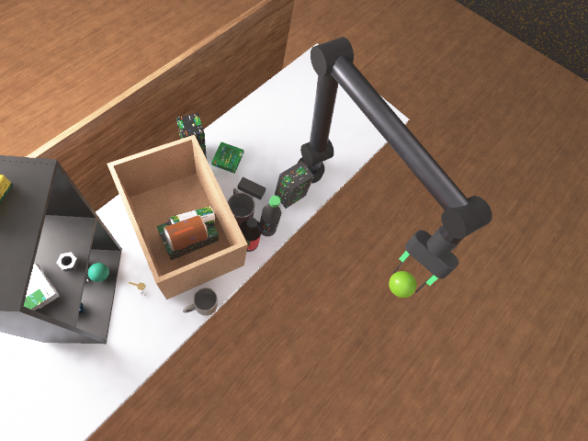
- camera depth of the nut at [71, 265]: 3.3 feet.
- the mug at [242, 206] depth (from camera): 4.7 feet.
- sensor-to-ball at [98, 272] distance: 4.0 feet.
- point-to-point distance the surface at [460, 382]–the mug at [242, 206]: 4.7 feet.
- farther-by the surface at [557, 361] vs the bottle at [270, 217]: 3.0 feet.
